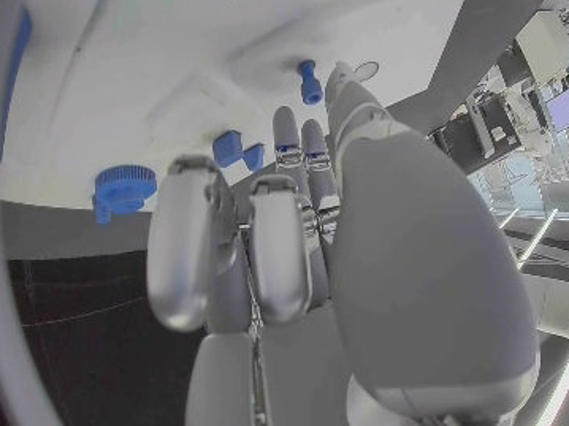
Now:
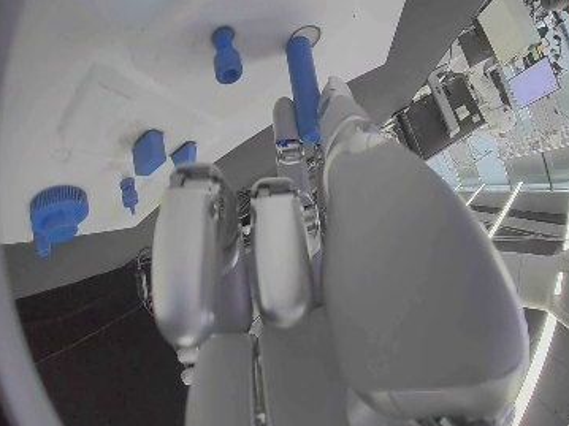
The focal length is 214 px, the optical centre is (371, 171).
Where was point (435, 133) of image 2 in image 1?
[470, 153]
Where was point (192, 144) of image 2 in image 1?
[261, 146]
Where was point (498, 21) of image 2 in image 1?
[536, 40]
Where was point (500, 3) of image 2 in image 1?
[538, 22]
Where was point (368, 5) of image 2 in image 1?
[417, 45]
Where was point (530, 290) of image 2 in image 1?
[554, 315]
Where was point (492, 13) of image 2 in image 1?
[530, 31]
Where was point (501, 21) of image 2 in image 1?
[540, 40]
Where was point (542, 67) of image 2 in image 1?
out of view
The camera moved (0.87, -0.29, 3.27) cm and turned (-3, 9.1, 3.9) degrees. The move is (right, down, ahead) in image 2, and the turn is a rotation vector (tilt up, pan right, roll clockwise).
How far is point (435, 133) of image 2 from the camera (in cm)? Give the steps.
In image 1: (470, 153)
Lens distortion: too large to triangulate
Depth ≈ 128.5 cm
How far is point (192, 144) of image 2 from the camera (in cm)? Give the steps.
In image 1: (261, 146)
Lens distortion: too large to triangulate
Depth ≈ 13.6 cm
